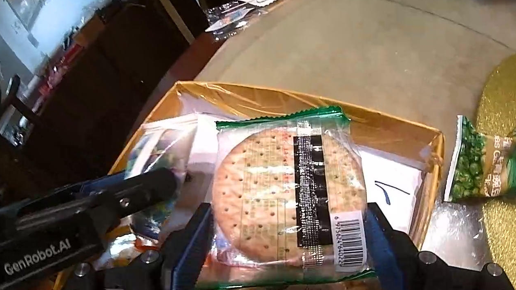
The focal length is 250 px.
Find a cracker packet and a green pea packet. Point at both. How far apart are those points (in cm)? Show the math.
Cracker packet: at (288, 182), depth ≈ 11.5 cm
Green pea packet: at (488, 166), depth ≈ 11.0 cm
Gap across the image ≈ 11.4 cm
Depth gap = 11.5 - 11.0 = 0.5 cm
Straight-line distance = √(gap across the image² + depth gap²) = √(11.4² + 0.5²) = 11.4 cm
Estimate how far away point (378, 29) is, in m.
0.282
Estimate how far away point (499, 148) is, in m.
0.106
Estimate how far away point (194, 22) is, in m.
1.312
